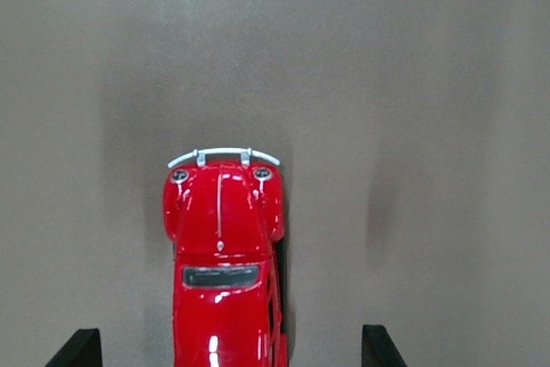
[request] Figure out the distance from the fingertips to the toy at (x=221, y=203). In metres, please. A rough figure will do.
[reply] 0.05 metres
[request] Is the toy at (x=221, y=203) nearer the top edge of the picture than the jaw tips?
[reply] yes
